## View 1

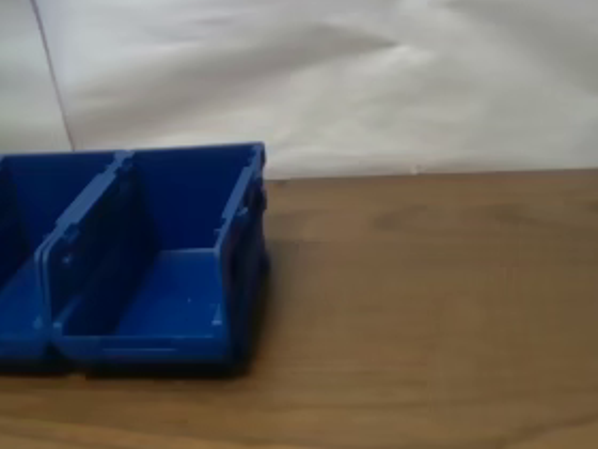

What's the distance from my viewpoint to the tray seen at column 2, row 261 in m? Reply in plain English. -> Measured from the camera, the tray seen at column 2, row 261 is 0.490 m away.
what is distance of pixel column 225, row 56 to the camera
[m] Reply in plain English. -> The camera's distance to pixel column 225, row 56 comes out to 0.583 m.
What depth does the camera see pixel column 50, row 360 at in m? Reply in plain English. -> The camera depth at pixel column 50, row 360 is 0.384 m.
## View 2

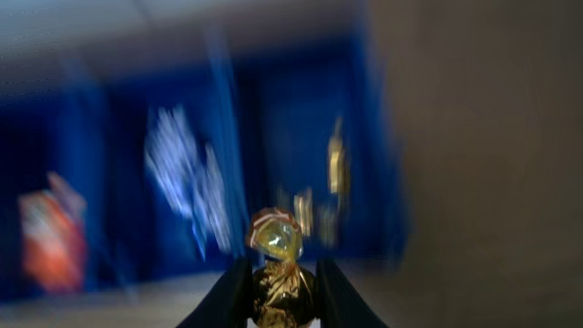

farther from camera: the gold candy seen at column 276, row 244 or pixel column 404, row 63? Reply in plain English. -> From the camera's viewpoint, the farther of the gold candy seen at column 276, row 244 and pixel column 404, row 63 is pixel column 404, row 63.
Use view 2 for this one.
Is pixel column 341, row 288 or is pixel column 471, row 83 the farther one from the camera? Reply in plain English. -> Measured from the camera, the farther of pixel column 341, row 288 and pixel column 471, row 83 is pixel column 471, row 83.
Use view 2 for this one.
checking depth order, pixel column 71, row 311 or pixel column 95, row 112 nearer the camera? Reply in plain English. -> In the comparison between pixel column 71, row 311 and pixel column 95, row 112, the closer to the camera is pixel column 95, row 112.
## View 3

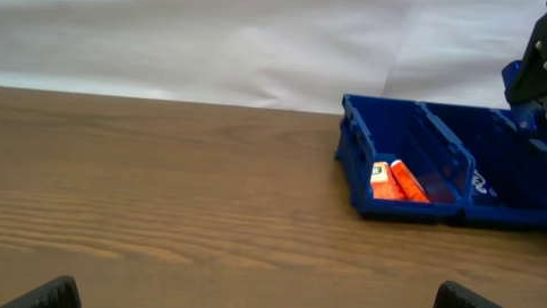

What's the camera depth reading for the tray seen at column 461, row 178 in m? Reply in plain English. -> Judging by eye, the tray seen at column 461, row 178 is 0.376 m from the camera.
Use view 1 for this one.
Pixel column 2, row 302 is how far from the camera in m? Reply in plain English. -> The z-distance from the camera to pixel column 2, row 302 is 0.470 m.
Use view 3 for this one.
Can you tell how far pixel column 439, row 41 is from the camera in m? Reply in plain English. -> Looking through the camera, pixel column 439, row 41 is about 0.574 m away.
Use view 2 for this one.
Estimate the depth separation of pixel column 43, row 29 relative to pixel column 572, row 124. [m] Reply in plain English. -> Relative to pixel column 572, row 124, pixel column 43, row 29 is further back by 0.079 m.
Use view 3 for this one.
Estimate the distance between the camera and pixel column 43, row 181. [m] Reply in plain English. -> The depth of pixel column 43, row 181 is 0.386 m.
